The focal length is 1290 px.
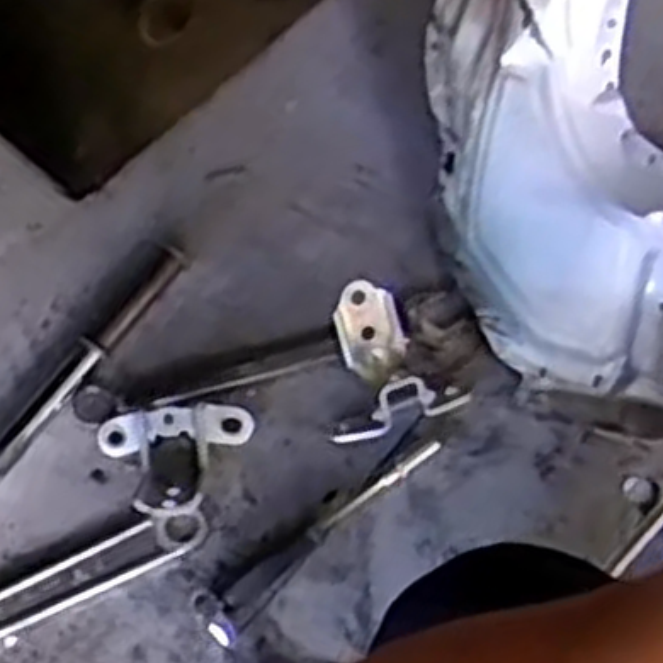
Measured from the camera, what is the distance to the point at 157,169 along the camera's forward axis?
1.06m

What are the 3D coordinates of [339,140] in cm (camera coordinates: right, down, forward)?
(0.6, -15.4, 105.1)

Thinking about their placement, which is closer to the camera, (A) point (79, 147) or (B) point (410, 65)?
(B) point (410, 65)

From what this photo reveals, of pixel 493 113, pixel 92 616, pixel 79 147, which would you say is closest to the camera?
pixel 92 616

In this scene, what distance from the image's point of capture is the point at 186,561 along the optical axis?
885 mm

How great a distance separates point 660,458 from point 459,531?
0.15m

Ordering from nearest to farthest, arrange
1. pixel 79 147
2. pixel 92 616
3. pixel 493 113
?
pixel 92 616 < pixel 493 113 < pixel 79 147

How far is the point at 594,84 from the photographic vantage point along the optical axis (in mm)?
1044

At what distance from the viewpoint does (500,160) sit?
3.210 ft

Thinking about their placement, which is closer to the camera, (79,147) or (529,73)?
(529,73)

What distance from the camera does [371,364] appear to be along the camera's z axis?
3.089 ft

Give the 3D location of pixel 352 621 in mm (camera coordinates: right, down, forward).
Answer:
(14, 196, 861)

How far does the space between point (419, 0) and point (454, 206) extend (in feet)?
0.59

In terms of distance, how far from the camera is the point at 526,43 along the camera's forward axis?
39.03 inches

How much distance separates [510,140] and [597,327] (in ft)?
0.51

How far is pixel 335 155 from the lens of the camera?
3.433 ft

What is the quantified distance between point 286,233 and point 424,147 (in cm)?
12.9

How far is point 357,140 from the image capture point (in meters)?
1.04

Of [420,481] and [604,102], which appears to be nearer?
[420,481]

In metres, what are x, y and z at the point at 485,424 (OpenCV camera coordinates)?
(0.111, 0.067, 0.927)

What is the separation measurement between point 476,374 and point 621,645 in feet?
1.71

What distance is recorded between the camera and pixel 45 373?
0.96 m

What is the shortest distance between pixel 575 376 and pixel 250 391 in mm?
237
